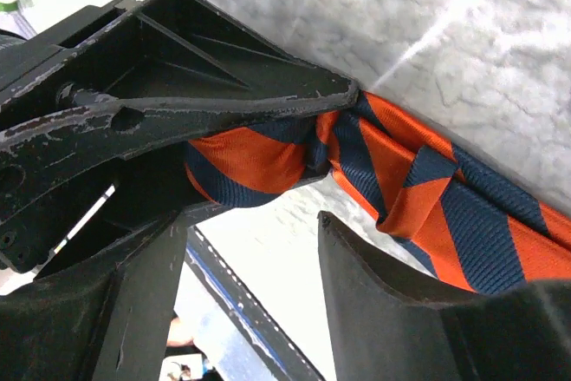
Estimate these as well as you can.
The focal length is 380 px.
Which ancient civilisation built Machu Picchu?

The Inca civilisation.

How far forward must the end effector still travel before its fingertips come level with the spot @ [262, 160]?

1.0 centimeters

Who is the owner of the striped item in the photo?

The photo cannot show this.

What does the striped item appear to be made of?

It appears to be made of woven fabric.

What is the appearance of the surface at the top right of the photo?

It is a pale grey surface with a mottled, marble-like pattern.

